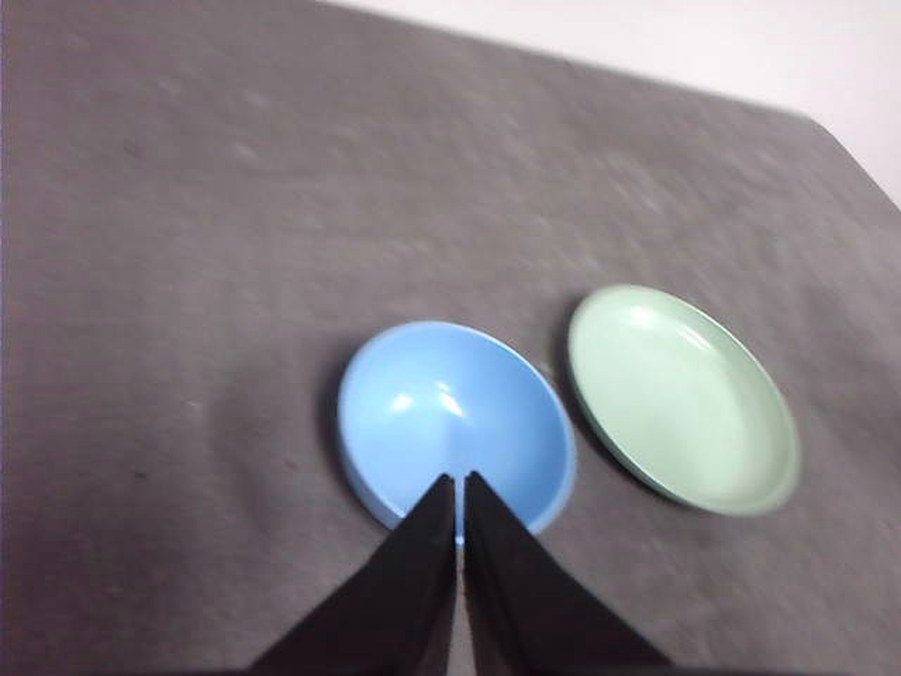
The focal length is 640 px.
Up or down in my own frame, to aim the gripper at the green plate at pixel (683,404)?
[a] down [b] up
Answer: a
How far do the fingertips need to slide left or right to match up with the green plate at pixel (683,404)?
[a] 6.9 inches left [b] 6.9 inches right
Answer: b
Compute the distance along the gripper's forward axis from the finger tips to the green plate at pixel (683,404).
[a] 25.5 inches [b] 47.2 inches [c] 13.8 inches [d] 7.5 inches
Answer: c
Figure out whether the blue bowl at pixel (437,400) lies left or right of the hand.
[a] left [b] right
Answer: a
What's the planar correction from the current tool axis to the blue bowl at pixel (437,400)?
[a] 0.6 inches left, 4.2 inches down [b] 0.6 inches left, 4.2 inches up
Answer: a
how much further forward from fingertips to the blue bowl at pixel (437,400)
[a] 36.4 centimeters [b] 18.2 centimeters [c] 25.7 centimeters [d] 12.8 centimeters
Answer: c
